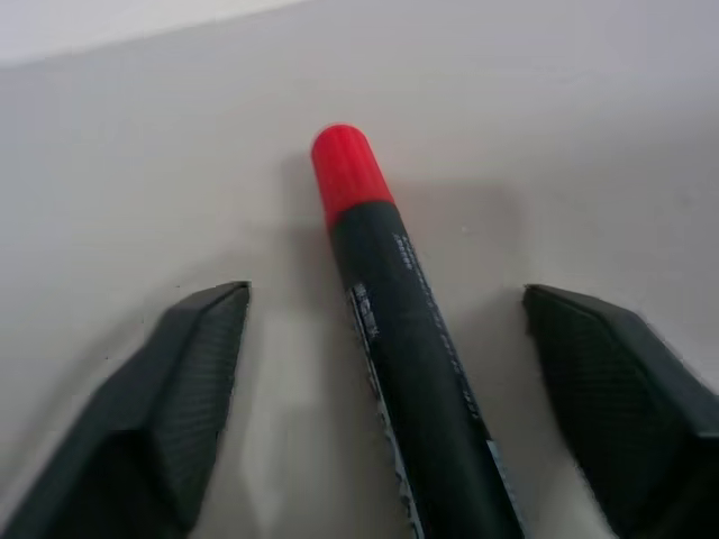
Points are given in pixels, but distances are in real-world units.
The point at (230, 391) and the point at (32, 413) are 4.3 cm apart.
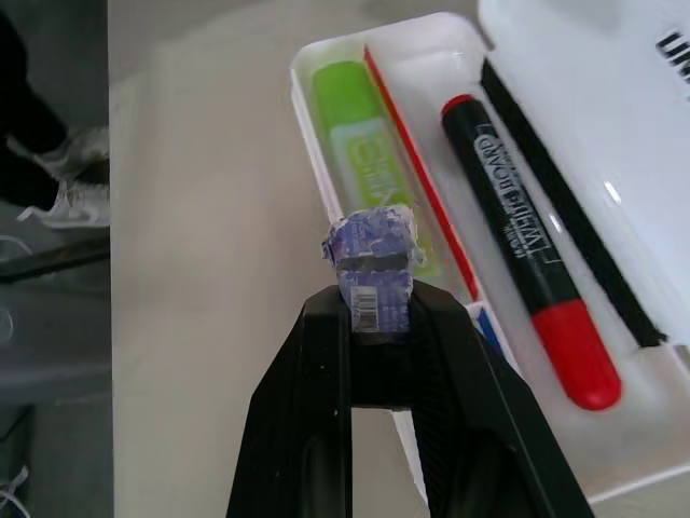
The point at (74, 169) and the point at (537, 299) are 115.0 cm apart.
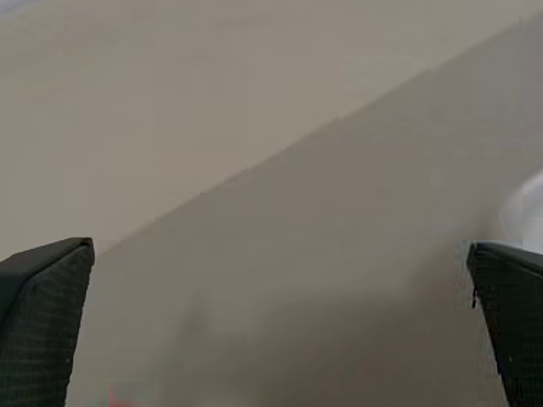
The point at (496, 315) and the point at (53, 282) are 7.1 cm apart.
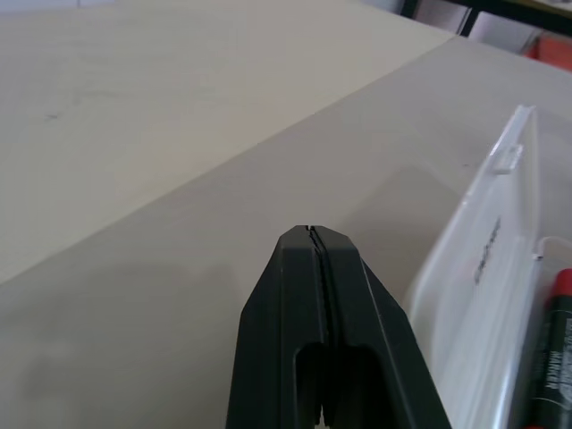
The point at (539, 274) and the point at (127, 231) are 22.6 cm apart.
